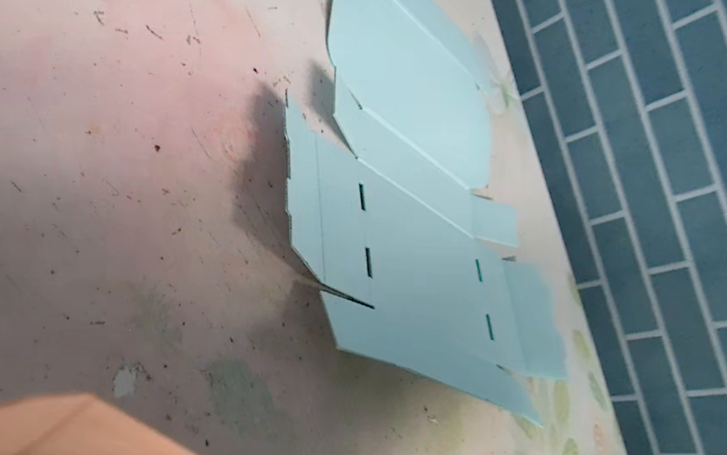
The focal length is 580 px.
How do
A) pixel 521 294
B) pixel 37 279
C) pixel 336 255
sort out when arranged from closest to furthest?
pixel 37 279 < pixel 336 255 < pixel 521 294

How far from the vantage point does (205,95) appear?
0.309 m

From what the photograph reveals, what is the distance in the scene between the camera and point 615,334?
0.733m

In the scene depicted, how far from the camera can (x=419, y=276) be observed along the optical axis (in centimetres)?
41.4

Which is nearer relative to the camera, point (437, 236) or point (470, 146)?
point (437, 236)

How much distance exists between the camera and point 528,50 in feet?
2.497

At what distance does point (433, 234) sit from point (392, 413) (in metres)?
0.139

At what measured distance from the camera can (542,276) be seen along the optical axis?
59.3 centimetres

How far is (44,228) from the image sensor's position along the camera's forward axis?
8.54 inches

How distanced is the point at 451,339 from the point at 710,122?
0.409 metres

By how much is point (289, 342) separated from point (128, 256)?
4.02 inches

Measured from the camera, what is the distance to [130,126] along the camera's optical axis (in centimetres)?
26.3

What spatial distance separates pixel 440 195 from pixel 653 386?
0.391 m

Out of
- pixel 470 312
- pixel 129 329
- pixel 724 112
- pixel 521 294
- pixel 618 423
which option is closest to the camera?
pixel 129 329

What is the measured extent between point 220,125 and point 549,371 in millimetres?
354

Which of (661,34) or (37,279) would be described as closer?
(37,279)

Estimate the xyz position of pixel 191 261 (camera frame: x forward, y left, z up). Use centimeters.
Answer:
(27.2, 8.4, -1.6)

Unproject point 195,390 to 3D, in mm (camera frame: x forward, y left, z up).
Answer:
(255, 78, -70)

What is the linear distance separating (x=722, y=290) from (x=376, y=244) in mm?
456

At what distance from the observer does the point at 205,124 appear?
11.95 inches

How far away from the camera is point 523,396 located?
465mm

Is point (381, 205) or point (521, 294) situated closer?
point (381, 205)

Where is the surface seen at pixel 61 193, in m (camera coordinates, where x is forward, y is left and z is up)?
(0.227, 0.127, 0.013)
